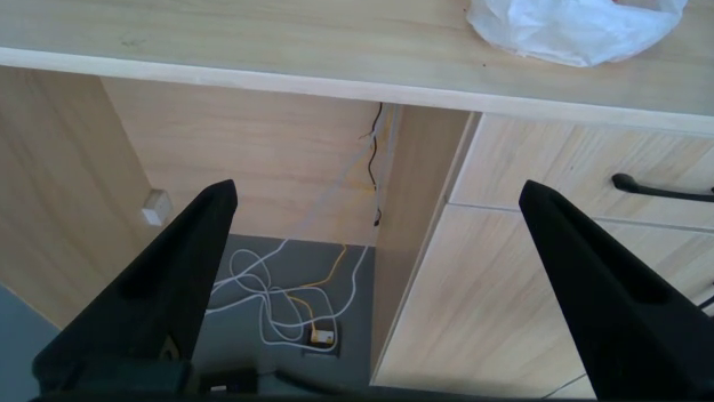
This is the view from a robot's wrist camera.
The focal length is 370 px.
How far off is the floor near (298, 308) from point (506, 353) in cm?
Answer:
63.7
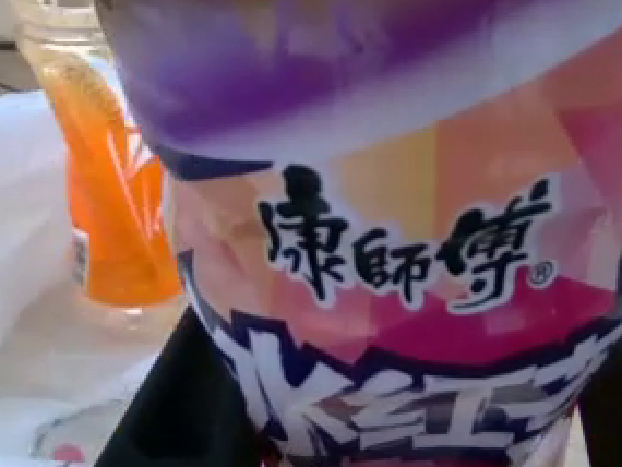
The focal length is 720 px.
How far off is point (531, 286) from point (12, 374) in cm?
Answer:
33.3
